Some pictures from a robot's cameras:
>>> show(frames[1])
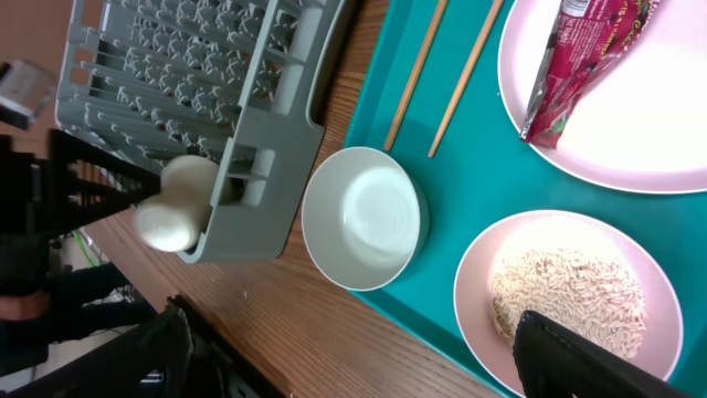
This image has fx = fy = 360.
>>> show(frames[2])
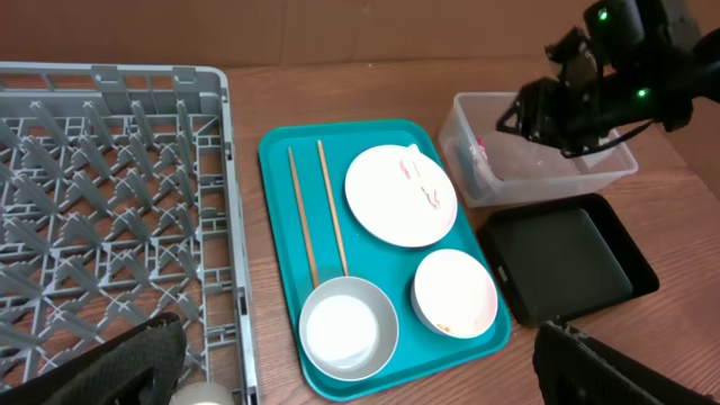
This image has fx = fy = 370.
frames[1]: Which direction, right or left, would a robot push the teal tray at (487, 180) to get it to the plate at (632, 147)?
right
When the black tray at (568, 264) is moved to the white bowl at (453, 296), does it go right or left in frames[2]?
left
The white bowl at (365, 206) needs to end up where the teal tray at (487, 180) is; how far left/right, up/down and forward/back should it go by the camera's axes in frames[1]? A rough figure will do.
9 cm to the right, 2 cm up, 6 cm back
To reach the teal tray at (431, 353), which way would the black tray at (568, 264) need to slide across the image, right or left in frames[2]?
left
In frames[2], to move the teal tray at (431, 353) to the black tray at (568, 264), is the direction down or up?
up
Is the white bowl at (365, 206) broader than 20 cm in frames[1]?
no
